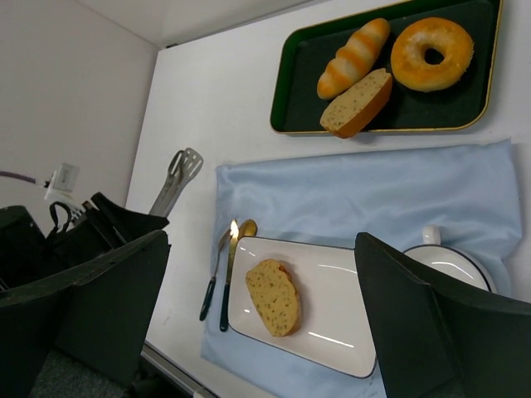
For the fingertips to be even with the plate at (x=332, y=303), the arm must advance 9 cm.
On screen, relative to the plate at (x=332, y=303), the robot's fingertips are higher.
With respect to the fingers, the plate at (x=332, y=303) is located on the right.
